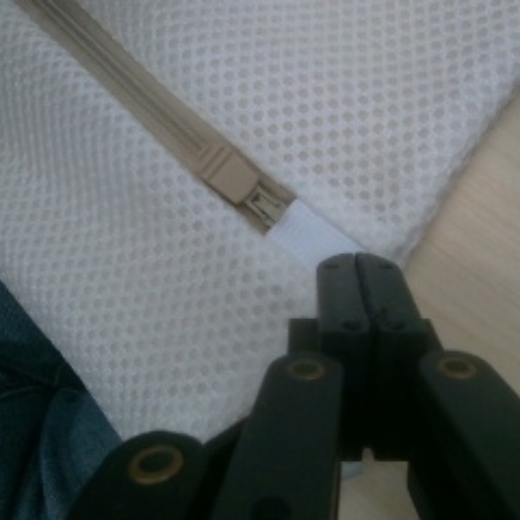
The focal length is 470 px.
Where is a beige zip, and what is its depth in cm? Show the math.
Pixel: (191, 139)
Opposite edges: (139, 119), (166, 88)
Span in the image = √((166 − 139)² + (119 − 88)²) = 41 px
True span ≈ 1.2 cm
Distance from the camera = focal length × true span ÷ span in the image = 470 × 1.2 ÷ 41 = 13.8 cm
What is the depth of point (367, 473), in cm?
11.4
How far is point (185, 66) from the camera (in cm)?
13.5
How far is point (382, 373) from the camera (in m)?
0.071
